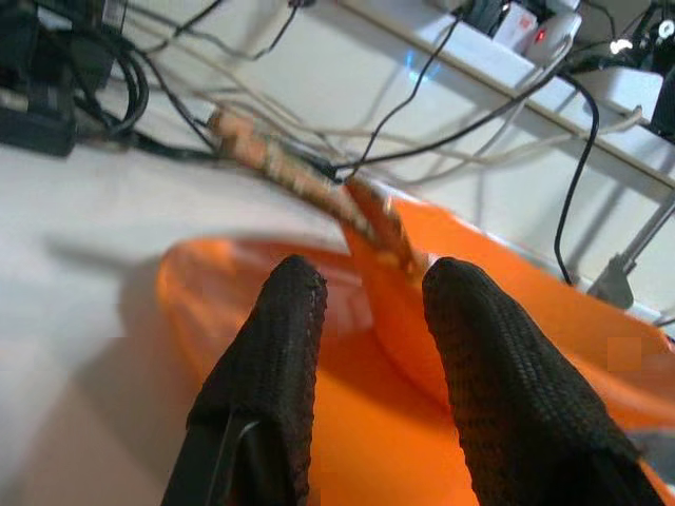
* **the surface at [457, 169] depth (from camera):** 22.5 in
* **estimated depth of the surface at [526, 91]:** 18.8 in
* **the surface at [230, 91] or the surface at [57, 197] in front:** The surface at [57, 197]
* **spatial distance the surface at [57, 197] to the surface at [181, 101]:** 12.1 in
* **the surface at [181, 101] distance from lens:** 20.0 in
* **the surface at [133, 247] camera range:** 9.1 in
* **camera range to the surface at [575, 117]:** 20.7 in
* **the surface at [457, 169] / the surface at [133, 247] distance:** 17.8 in
